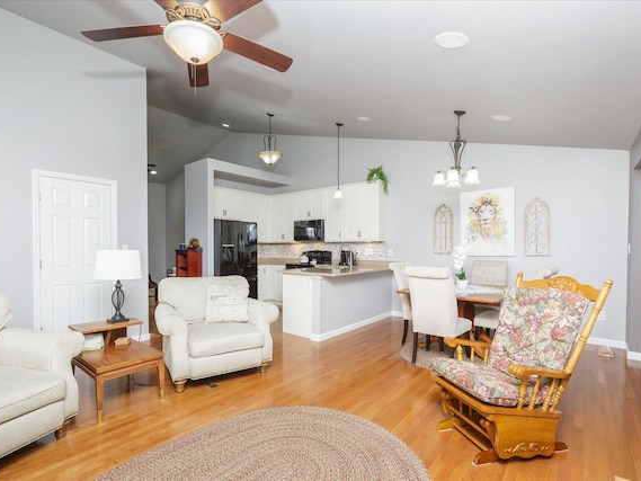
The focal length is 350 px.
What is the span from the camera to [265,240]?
7.54 meters

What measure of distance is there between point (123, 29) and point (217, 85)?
7.48 ft

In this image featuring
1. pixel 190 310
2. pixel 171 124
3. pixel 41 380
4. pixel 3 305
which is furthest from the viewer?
pixel 171 124

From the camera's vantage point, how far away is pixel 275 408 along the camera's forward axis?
2.60 metres

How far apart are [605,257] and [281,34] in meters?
4.38

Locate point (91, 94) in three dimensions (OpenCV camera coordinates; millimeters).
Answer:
(-2551, -1628, 3815)

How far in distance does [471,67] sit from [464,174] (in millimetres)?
2996

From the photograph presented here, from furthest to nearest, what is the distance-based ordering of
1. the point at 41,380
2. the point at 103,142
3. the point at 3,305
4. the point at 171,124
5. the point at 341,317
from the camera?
the point at 171,124 > the point at 341,317 > the point at 103,142 > the point at 3,305 > the point at 41,380

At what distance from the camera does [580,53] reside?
2.17 m

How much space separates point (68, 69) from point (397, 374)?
4.58 metres

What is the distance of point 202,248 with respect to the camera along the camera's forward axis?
5.86m

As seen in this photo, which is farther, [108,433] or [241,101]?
[241,101]

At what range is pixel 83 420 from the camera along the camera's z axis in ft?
7.87

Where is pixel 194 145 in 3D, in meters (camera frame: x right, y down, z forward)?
(-2.84, -2.12, 7.77)

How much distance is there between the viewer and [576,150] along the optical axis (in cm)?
439

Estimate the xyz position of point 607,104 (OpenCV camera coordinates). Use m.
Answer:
(2.28, -1.08, 2.85)

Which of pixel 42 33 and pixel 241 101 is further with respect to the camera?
pixel 241 101

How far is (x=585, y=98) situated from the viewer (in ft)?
9.16

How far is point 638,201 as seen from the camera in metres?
3.82

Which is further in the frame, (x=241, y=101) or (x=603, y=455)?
(x=241, y=101)

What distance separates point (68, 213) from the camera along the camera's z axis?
3695mm

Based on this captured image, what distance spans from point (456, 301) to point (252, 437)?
8.00ft

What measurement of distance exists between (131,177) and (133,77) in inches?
47.1
